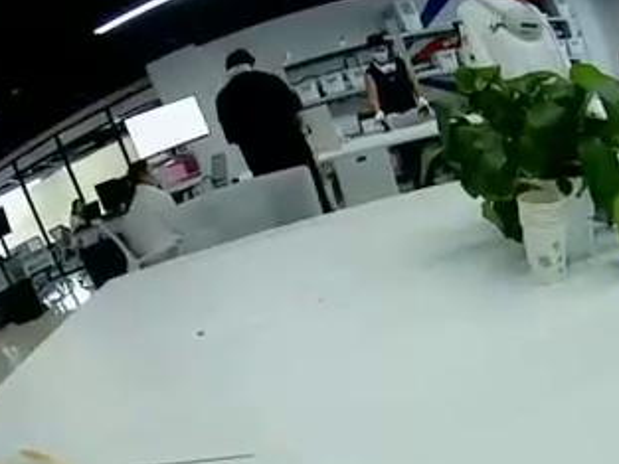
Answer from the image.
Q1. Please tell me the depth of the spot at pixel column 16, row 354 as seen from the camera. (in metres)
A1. around 2.79 metres

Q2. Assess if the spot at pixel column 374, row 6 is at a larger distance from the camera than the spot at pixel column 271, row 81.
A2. yes

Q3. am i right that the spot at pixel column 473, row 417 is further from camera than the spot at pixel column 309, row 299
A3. no

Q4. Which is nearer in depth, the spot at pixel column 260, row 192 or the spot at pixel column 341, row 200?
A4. the spot at pixel column 260, row 192

